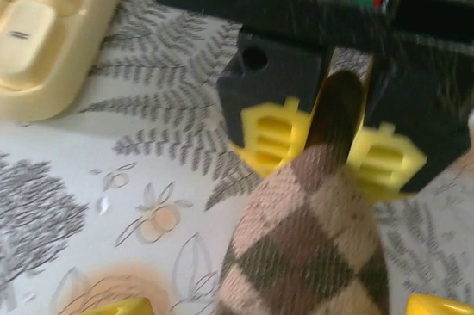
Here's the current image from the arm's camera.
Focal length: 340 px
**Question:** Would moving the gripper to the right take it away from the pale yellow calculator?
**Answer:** yes

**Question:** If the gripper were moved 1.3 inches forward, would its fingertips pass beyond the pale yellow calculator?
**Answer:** no

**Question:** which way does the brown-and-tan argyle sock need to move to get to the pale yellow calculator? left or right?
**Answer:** left

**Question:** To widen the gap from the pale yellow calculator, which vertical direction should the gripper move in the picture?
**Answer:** down

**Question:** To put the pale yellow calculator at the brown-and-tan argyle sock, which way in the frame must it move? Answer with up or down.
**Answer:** down

